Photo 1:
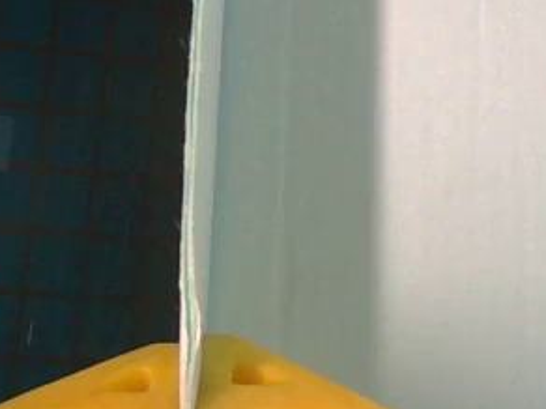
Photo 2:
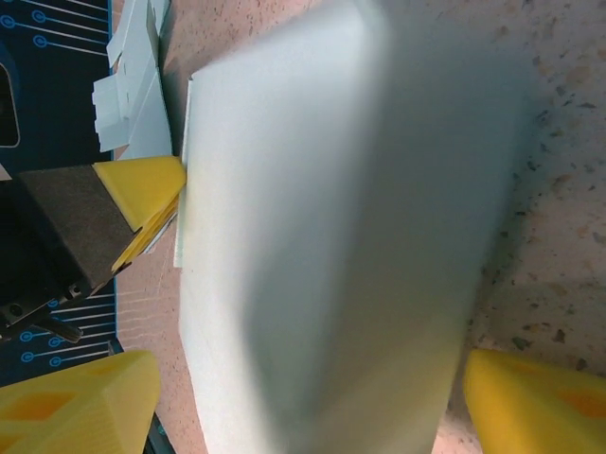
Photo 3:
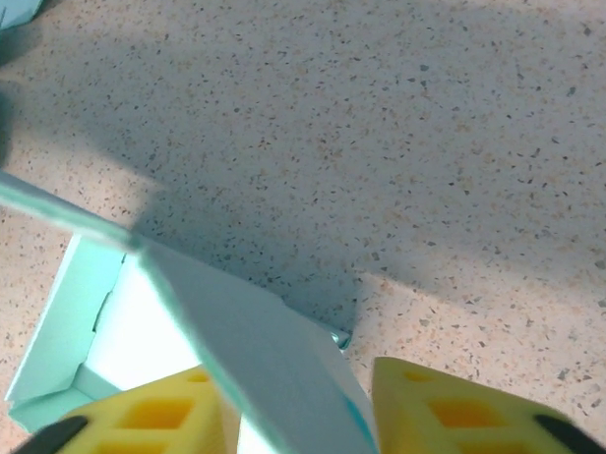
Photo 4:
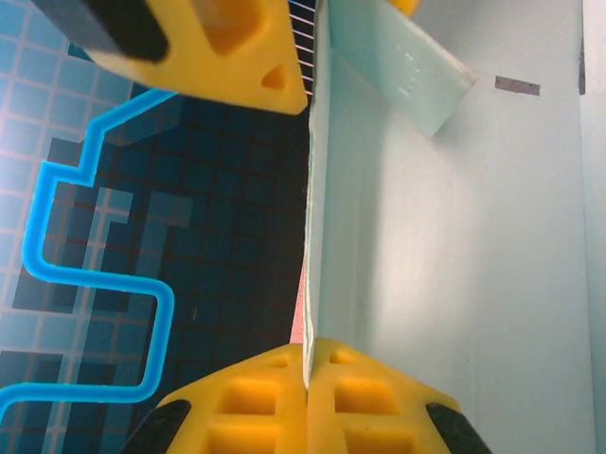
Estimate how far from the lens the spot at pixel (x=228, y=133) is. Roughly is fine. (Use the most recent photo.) 436 millimeters.
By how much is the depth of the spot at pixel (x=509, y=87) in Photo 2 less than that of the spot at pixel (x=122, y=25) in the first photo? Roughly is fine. 356 millimeters.
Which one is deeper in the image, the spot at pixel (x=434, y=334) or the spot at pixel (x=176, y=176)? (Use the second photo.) The spot at pixel (x=176, y=176).
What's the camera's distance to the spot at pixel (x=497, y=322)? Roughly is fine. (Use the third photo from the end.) 102 millimeters.
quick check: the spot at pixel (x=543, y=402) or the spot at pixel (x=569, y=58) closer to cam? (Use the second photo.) The spot at pixel (x=543, y=402).
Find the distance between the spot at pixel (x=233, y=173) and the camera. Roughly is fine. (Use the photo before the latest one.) 229 millimeters.
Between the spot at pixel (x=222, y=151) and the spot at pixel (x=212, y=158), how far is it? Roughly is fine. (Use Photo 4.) 15 millimeters.
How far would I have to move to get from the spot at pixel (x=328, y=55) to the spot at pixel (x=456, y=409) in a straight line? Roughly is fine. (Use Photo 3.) 205 millimeters.
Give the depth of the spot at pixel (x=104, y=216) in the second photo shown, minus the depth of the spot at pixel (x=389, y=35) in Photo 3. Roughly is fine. -52 millimeters.
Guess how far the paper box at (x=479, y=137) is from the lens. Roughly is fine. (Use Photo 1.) 130 millimeters.
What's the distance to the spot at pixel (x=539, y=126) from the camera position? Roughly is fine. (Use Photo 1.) 133 millimeters.
